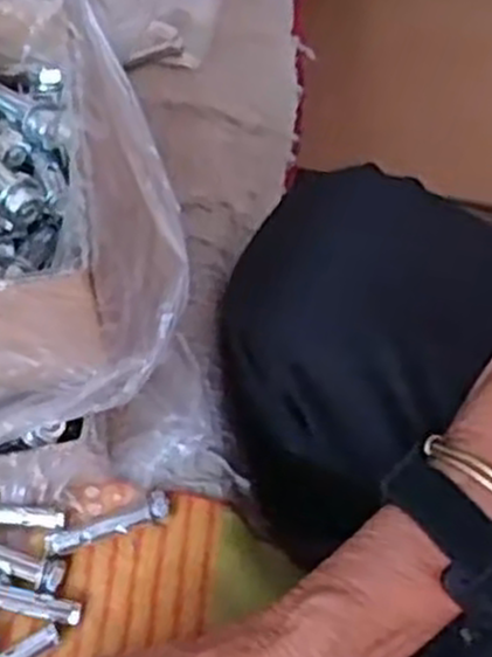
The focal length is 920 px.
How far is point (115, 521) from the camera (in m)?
0.401
